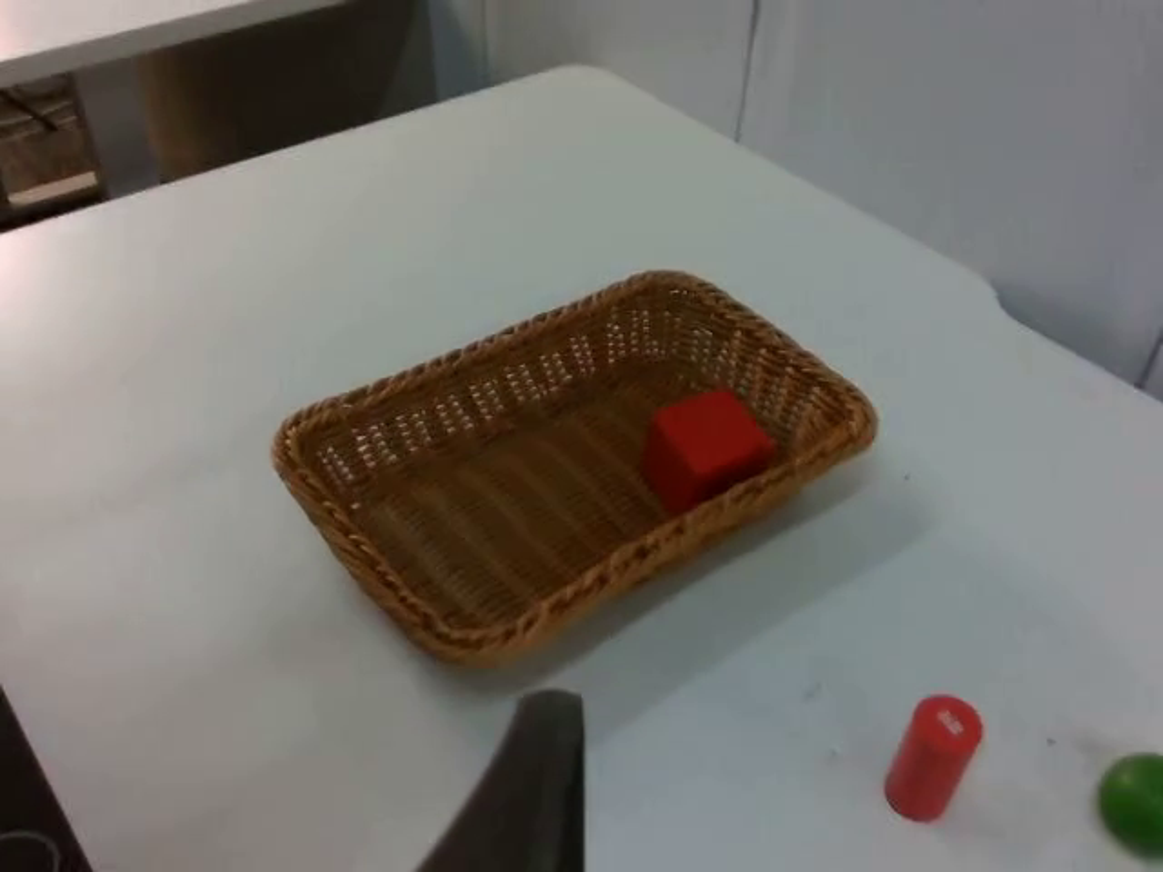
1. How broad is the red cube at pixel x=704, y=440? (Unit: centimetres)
Around 6.9 centimetres.
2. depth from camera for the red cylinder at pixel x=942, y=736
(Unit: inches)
Around 18.1 inches.
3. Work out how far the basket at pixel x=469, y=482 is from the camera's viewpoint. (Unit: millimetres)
Around 626 millimetres.
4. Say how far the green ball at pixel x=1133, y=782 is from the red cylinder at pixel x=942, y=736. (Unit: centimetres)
Around 9.2 centimetres.
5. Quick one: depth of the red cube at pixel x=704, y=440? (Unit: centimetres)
Around 58.1 centimetres.
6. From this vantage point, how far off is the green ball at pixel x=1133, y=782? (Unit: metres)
Around 0.478 metres.
